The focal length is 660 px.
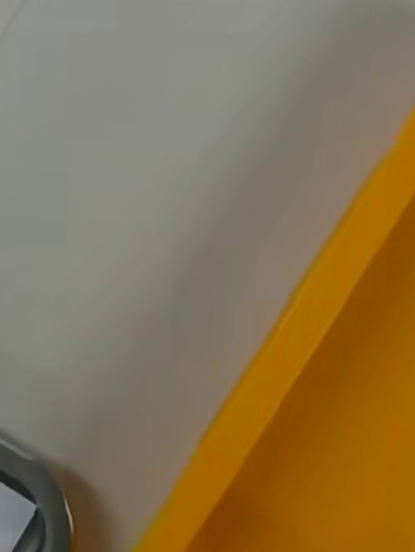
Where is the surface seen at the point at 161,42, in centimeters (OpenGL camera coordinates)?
(-2.0, 10.2, -30.7)

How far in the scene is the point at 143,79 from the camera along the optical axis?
1.001 ft

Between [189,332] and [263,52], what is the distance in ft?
0.422

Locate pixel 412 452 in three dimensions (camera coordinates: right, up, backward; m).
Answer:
(0.092, -0.080, -0.287)

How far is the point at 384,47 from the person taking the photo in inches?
12.01

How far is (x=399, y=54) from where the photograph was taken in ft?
1.000

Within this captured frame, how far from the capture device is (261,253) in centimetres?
29.7

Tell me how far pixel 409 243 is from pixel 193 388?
117 mm

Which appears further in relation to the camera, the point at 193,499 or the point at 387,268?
the point at 387,268

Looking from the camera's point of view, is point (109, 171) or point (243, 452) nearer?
point (243, 452)

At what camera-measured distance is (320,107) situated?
0.303m

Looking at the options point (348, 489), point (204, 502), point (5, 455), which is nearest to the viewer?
point (204, 502)

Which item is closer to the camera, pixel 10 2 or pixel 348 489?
pixel 348 489

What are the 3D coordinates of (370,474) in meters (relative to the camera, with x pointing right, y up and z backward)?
(0.073, -0.089, -0.287)

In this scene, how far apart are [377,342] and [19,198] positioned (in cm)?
17.1

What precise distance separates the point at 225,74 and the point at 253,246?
0.254 feet

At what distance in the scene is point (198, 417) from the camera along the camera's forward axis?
29.0 cm

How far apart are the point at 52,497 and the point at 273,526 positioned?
0.322 feet

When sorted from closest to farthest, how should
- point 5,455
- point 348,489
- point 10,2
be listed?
point 5,455 < point 348,489 < point 10,2

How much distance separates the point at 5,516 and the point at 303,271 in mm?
170

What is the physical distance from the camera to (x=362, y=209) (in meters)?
0.230

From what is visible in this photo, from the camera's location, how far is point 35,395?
29.1 centimetres

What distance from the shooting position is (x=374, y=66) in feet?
0.999
